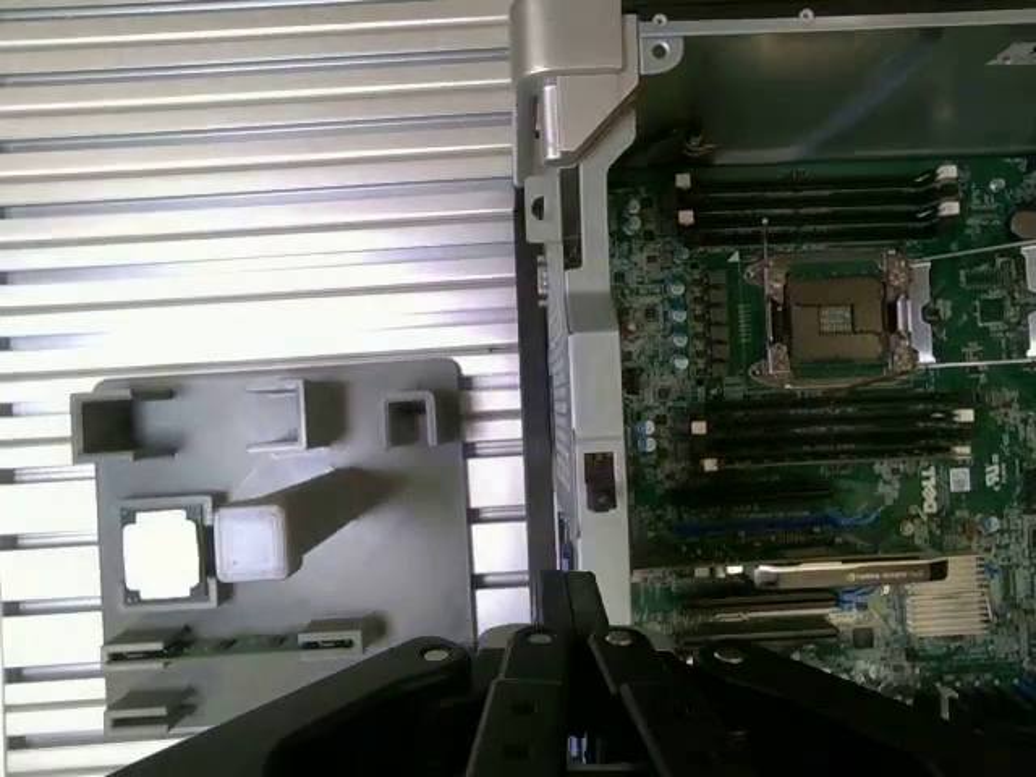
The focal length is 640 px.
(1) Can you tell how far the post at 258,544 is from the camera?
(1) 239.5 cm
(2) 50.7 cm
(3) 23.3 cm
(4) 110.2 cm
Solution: 3
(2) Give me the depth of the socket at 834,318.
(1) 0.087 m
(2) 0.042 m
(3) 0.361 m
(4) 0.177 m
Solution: 3
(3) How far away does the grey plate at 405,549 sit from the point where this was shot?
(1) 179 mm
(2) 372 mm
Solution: 2
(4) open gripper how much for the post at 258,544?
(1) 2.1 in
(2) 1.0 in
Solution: 2
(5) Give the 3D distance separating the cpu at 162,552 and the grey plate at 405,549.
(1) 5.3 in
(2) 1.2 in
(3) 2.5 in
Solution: 1
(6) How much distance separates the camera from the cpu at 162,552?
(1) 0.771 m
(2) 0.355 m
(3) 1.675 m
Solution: 2
